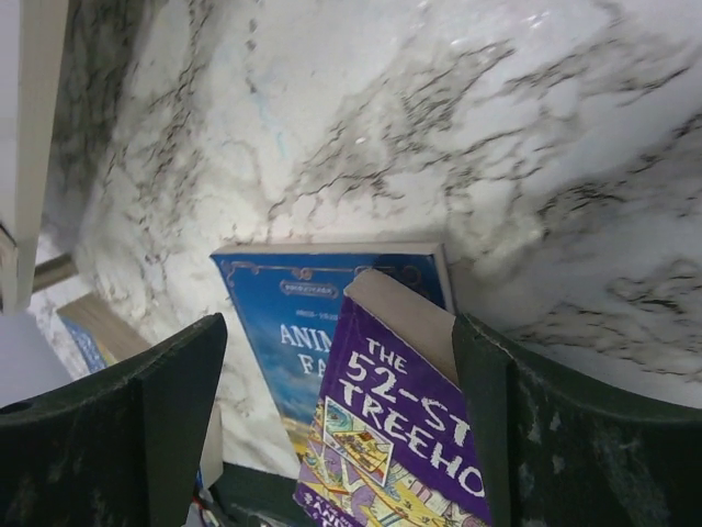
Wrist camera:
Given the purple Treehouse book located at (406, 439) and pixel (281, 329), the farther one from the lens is pixel (281, 329).
